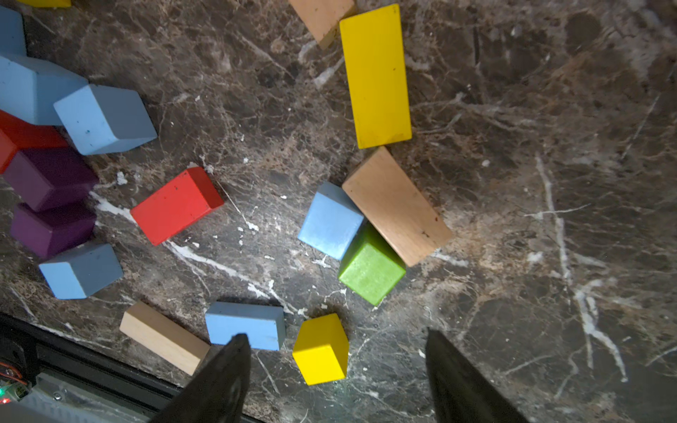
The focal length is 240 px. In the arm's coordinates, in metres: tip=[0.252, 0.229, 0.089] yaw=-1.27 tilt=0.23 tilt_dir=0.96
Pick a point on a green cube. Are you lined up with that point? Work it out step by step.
Green cube: pixel (369, 269)
Spot straight below the gripper: (350, 276)
Offset right in the image ≈ 0.011 m
Offset up in the image ≈ 0.006 m
Image right, in the arm's axes = (cos(yaw), sin(yaw)) = (cos(-1.27), sin(-1.27)) = (0.296, -0.955)
Image up, in the arm's axes = (-sin(yaw), cos(yaw)) = (0.955, 0.296)
Move = offset right × image right + offset up × image up = 0.011 × (0.296, -0.955) + 0.006 × (0.955, 0.296) = (0.009, -0.009) m
New position = tip + move = (0.252, 0.229) + (0.009, -0.009) = (0.261, 0.220) m
Length of the move = √(0.009² + (-0.009)²) = 0.013 m
Lined up (within 0.02 m)? 0.013 < 0.02, so yes
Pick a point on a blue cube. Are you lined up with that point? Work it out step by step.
Blue cube: pixel (331, 221)
Spot straight below the gripper: (350, 276)
Offset right in the image ≈ -0.011 m
Offset up in the image ≈ 0.032 m
Image right, in the arm's axes = (cos(yaw), sin(yaw)) = (cos(-1.27), sin(-1.27)) = (0.296, -0.955)
Image up, in the arm's axes = (-sin(yaw), cos(yaw)) = (0.955, 0.296)
Move = offset right × image right + offset up × image up = -0.011 × (0.296, -0.955) + 0.032 × (0.955, 0.296) = (0.027, 0.020) m
New position = tip + move = (0.252, 0.229) + (0.027, 0.020) = (0.279, 0.249) m
Length of the move = √(0.027² + 0.020²) = 0.034 m
Lined up (within 0.02 m)? 0.034 ≥ 0.02, so no
